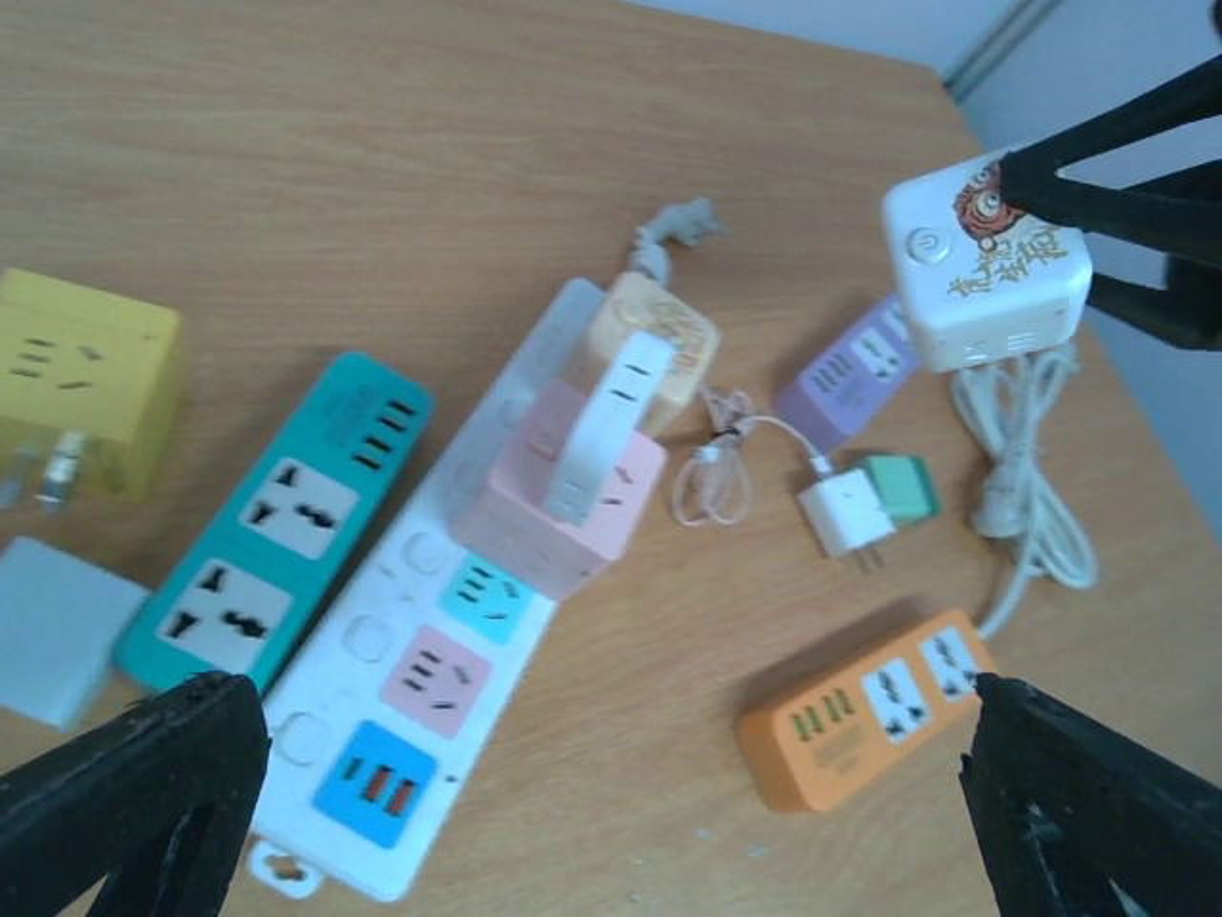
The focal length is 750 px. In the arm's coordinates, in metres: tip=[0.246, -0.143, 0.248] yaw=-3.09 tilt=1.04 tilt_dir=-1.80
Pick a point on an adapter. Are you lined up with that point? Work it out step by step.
Adapter: pixel (816, 744)
Where the gripper would land if lowered vertically: (350, 815)
Offset right in the image ≈ 0.202 m
Offset up in the image ≈ 0.040 m
Image right, in the arm's axes = (cos(yaw), sin(yaw)) = (cos(-3.09), sin(-3.09)) = (-0.999, -0.052)
Image up, in the arm's axes = (-sin(yaw), cos(yaw)) = (0.052, -0.999)
Move = offset right × image right + offset up × image up = 0.202 × (-0.999, -0.052) + 0.040 × (0.052, -0.999) = (-0.200, -0.050) m
New position = tip + move = (0.246, -0.143) + (-0.200, -0.050) = (0.046, -0.193) m
Length of the move = √((-0.200)² + (-0.050)²) = 0.206 m
Lined up (within 0.02 m)? 0.206 ≥ 0.02, so no
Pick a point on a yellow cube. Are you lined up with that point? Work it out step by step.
Yellow cube: pixel (90, 358)
Where the gripper would land if lowered vertically: (350, 815)
Offset right in the image ≈ -0.120 m
Offset up in the image ≈ 0.138 m
Image right, in the arm's axes = (cos(yaw), sin(yaw)) = (cos(-3.09), sin(-3.09)) = (-0.999, -0.052)
Image up, in the arm's axes = (-sin(yaw), cos(yaw)) = (0.052, -0.999)
Move = offset right × image right + offset up × image up = -0.120 × (-0.999, -0.052) + 0.138 × (0.052, -0.999) = (0.127, -0.132) m
New position = tip + move = (0.246, -0.143) + (0.127, -0.132) = (0.373, -0.275) m
Length of the move = √(0.127² + (-0.132)²) = 0.183 m
Lined up (within 0.02 m)? 0.183 ≥ 0.02, so no
